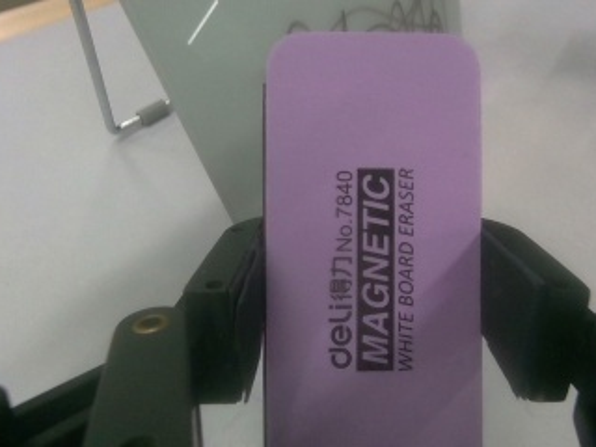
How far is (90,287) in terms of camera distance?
0.626ft

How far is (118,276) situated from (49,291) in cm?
3.0

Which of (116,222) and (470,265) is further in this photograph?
(116,222)

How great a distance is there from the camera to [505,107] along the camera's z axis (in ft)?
0.911

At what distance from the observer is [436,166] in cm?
7.9

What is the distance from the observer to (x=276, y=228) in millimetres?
80

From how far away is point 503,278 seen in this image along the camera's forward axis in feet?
0.234

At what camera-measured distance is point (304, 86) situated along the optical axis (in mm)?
81

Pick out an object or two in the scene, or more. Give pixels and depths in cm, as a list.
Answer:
- eraser [373,243]: 7.8 cm

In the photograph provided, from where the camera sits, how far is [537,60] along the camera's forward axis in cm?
31.8

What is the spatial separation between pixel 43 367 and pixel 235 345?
14.0 cm

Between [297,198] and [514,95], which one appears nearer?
[297,198]

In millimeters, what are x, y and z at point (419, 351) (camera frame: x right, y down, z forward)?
(24, 25, 78)

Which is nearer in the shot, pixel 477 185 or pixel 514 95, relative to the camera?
pixel 477 185

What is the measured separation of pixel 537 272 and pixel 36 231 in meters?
0.227

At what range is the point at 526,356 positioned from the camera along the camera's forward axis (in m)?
0.066

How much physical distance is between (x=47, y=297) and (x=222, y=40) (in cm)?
13.7

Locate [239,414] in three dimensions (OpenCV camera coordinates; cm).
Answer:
(-2.2, 7.2, 15.4)
